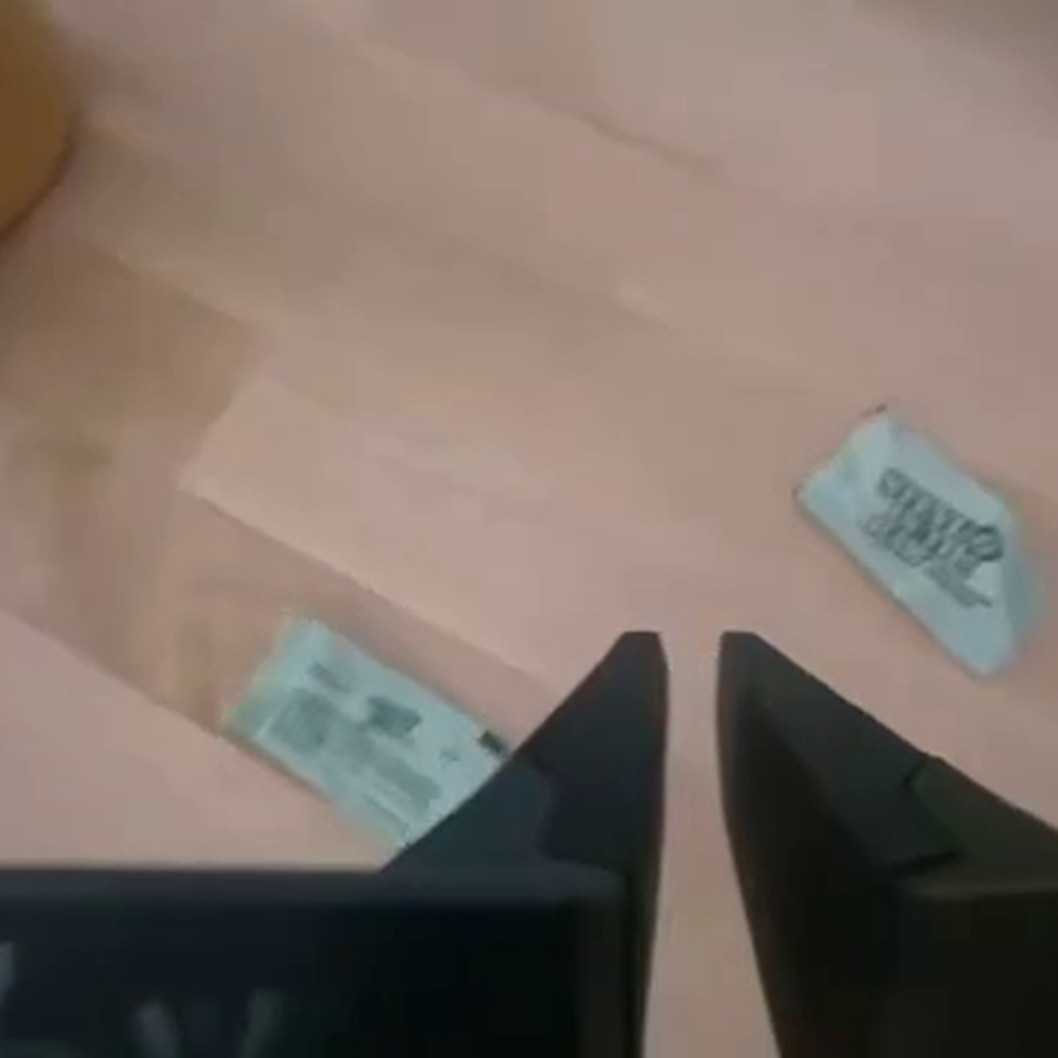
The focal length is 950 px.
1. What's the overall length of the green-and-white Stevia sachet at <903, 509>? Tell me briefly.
62 mm or so.
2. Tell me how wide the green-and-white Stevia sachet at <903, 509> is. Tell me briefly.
Looks like 36 mm.
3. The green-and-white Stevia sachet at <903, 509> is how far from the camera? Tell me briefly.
I'd say 230 mm.
